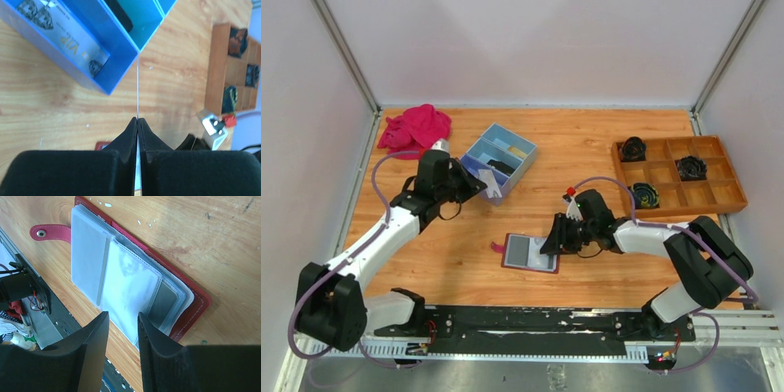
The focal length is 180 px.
What depth would a depth sensor at the camera report for point <137, 128> in millimetres? Tell me briefly. Point <137, 128> has a depth from the camera of 116 mm.
What depth would a depth sensor at the camera report for point <143, 117> in millimetres? Tell me briefly. Point <143, 117> has a depth from the camera of 361 mm.
What depth would a depth sensor at the camera report for point <80, 46> in millimetres? Tell me briefly. Point <80, 46> has a depth from the camera of 256 mm.
